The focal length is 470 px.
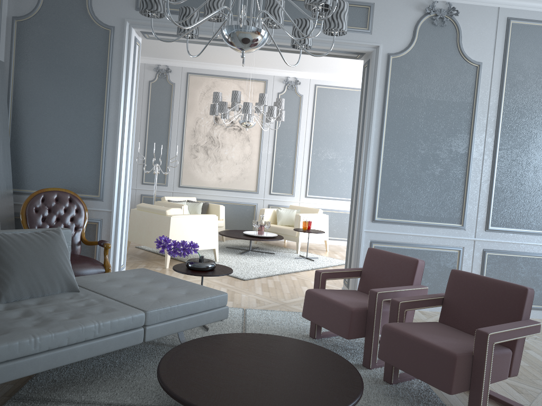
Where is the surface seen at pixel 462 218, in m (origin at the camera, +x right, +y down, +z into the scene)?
(1.66, 0.20, 4.07)

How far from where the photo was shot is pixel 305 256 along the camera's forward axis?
248 inches

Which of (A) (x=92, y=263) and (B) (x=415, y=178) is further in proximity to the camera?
(B) (x=415, y=178)

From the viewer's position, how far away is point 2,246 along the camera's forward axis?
7.45 feet

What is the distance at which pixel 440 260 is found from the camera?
408cm

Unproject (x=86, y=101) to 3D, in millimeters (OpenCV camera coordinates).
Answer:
(-1528, -774, 3876)

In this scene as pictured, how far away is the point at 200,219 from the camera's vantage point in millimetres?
5250

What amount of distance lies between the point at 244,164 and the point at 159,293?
5097 millimetres

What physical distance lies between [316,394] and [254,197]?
5.86 m

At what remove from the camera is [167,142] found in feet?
24.7

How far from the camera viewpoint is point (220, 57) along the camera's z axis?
7.00 m

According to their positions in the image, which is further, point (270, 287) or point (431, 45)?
point (270, 287)

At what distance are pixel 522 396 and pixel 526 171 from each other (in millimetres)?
2196

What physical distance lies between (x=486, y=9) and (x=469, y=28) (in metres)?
0.22

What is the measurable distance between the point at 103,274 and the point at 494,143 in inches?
131

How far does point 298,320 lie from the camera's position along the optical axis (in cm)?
349

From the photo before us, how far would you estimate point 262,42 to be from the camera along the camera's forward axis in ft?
7.27

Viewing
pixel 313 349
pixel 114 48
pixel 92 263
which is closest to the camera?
pixel 313 349

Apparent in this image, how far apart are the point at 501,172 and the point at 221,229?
4046 mm

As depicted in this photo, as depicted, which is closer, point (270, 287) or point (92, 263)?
point (92, 263)

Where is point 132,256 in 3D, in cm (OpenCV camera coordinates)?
(-160, 71, 540)

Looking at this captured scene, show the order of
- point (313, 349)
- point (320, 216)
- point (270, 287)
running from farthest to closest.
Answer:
point (320, 216) > point (270, 287) > point (313, 349)

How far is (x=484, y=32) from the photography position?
4.01m
